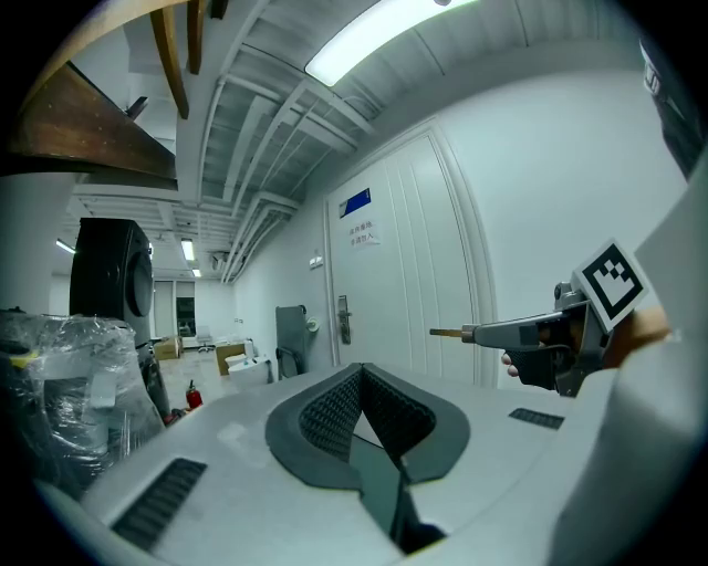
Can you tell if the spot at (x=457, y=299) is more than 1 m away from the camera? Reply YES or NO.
NO
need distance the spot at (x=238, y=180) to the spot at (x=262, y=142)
0.693 m
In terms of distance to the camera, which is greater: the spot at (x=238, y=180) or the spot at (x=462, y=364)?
the spot at (x=238, y=180)
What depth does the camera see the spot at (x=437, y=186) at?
0.738 m
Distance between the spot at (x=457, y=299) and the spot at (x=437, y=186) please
0.573 m
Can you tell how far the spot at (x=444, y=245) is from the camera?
0.730 m
